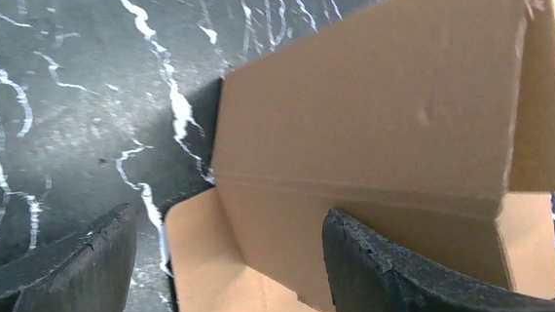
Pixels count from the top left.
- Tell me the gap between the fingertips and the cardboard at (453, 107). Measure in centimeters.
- 7.9 centimeters
